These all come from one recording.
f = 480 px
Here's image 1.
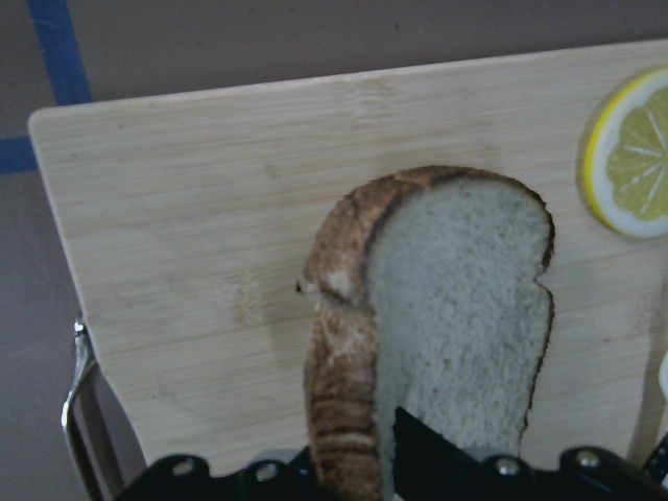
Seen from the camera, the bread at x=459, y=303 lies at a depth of 150 millimeters.
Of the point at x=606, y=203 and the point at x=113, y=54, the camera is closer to the point at x=113, y=54.
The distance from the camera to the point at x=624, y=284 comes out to 185 millimeters.
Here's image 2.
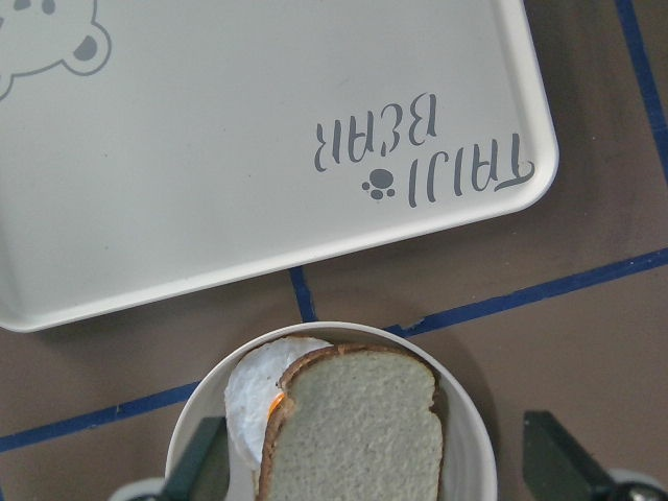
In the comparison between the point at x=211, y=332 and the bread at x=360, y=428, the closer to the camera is the bread at x=360, y=428.
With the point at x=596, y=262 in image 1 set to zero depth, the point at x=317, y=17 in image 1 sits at -32 millimeters.
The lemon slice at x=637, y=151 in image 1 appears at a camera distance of 164 millimeters.
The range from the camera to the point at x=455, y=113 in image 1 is 151 millimeters.
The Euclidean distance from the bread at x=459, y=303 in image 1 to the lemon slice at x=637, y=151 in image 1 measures 83 millimeters.
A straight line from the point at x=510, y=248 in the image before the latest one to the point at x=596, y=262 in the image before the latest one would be 49 millimeters long.
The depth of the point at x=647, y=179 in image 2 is 301 millimeters.
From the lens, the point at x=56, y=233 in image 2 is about 318 millimeters away.
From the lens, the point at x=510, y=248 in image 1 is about 153 millimeters away.
